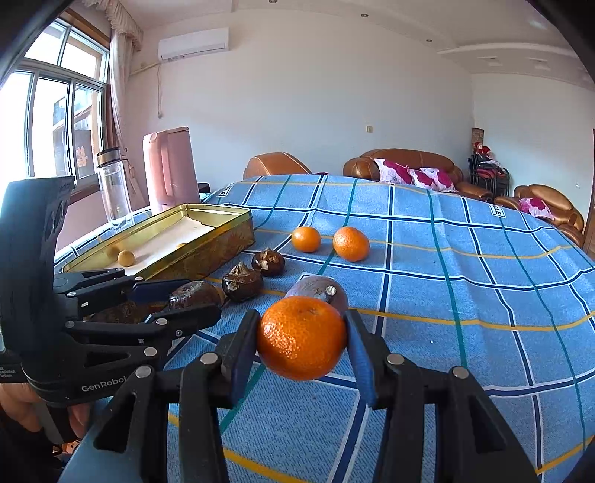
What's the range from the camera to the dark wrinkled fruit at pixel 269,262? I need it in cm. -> It's 26.0 cm away.
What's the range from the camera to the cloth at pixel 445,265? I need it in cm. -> It's 25.7 cm away.
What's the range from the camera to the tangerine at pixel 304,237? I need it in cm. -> It's 30.3 cm away.
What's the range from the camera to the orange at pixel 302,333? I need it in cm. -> It's 9.4 cm away.
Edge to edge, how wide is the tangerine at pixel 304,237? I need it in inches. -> About 1.6 in.
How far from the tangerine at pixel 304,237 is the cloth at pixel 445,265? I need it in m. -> Approximately 0.194 m.
